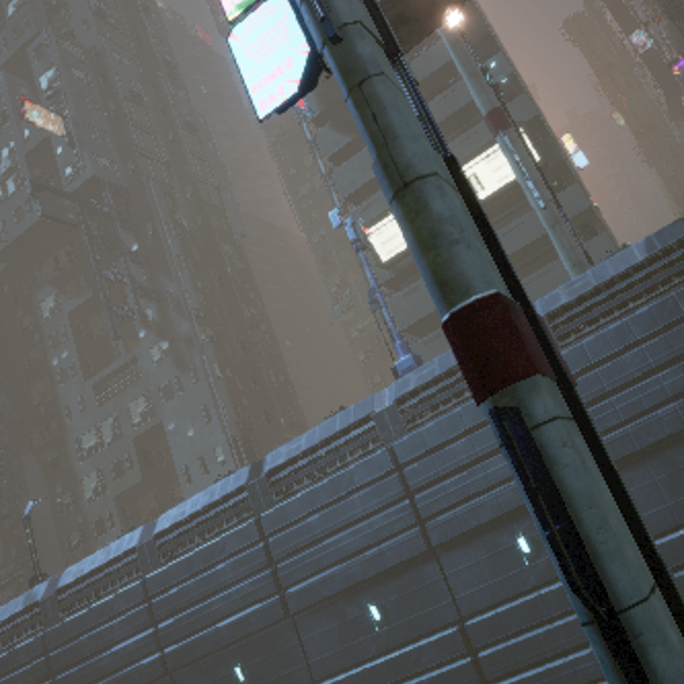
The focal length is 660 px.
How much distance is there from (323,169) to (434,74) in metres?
11.0

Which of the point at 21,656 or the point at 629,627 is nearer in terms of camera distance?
the point at 629,627

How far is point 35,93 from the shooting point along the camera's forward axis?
198 ft

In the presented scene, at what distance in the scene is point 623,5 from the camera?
52.7m

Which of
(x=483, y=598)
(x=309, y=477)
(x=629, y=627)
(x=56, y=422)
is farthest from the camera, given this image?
(x=56, y=422)

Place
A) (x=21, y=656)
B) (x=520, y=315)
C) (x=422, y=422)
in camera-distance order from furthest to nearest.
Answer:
1. (x=21, y=656)
2. (x=422, y=422)
3. (x=520, y=315)

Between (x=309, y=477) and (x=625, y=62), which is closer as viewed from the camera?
(x=309, y=477)

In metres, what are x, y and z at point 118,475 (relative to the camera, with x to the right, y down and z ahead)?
(-15.21, 9.34, 49.93)

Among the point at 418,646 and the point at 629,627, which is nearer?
the point at 629,627

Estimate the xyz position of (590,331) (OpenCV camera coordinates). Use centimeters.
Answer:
(783, -32, 1956)

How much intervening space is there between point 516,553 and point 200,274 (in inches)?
1493

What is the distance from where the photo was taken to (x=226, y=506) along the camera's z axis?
26247 millimetres

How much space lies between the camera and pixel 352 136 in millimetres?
39143

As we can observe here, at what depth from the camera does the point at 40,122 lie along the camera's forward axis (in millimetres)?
55092

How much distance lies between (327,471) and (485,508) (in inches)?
247

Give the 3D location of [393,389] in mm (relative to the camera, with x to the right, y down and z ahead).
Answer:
(1981, 1663, 23417)

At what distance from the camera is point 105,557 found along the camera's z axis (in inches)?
1167

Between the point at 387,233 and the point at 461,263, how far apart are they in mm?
29027

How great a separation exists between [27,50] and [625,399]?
56947 millimetres

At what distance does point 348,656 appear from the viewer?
22382 millimetres

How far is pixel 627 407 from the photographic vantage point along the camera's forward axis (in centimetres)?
1811

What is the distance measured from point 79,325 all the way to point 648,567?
54025 mm

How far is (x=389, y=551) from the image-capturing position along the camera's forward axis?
71.5ft
